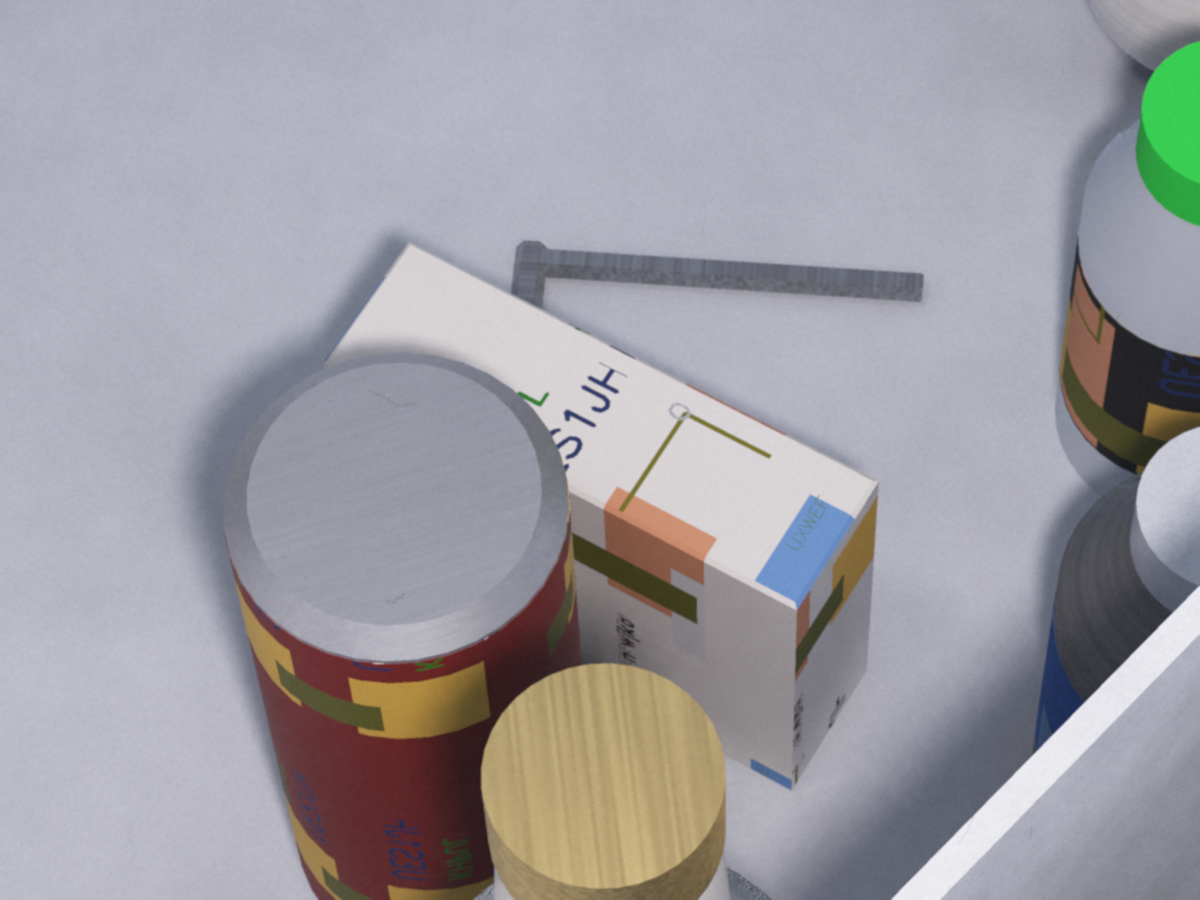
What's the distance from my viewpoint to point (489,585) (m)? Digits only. 0.649
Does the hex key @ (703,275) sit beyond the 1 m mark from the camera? No.
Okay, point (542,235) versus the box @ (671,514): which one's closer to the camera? box @ (671,514)
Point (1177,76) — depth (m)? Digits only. 0.721
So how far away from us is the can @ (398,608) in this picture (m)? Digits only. 0.648
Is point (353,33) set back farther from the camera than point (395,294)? Yes.
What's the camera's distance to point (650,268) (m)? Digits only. 0.823
